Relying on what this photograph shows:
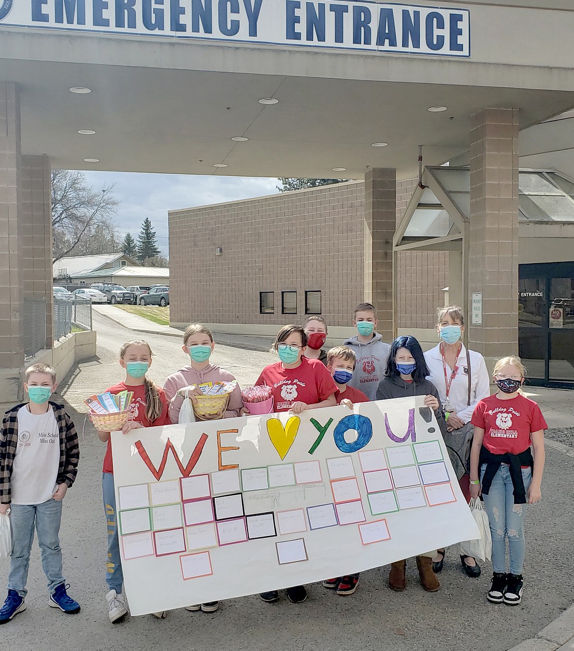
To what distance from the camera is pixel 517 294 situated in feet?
36.4

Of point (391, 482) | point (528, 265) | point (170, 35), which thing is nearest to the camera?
point (391, 482)

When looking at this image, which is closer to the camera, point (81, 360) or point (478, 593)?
point (478, 593)

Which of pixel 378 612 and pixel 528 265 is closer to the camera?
pixel 378 612

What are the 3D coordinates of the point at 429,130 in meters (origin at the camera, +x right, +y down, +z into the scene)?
(2.75, -3.74, 12.06)

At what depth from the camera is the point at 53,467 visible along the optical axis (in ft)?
14.5

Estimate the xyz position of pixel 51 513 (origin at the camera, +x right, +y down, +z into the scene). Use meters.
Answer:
(-1.64, 1.30, 4.41)

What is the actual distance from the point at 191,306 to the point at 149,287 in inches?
909

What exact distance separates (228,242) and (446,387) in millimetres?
25552

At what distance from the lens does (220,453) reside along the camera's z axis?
4433 mm

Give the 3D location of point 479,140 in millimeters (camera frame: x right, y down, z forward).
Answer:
(3307, -3169, 10756)

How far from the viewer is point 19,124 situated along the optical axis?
9582mm

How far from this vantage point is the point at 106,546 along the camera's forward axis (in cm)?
556

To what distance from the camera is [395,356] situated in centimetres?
495

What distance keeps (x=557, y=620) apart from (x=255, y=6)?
827 cm

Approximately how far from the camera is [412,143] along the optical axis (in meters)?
13.0

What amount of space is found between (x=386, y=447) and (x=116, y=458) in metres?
1.99

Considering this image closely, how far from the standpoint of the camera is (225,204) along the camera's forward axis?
30142mm

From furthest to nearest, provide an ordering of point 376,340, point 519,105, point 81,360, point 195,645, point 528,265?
point 81,360 → point 528,265 → point 519,105 → point 376,340 → point 195,645

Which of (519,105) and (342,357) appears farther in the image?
(519,105)

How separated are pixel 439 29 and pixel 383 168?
6.29 m

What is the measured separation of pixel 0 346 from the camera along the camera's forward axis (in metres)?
9.50

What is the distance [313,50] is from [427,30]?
5.88 feet
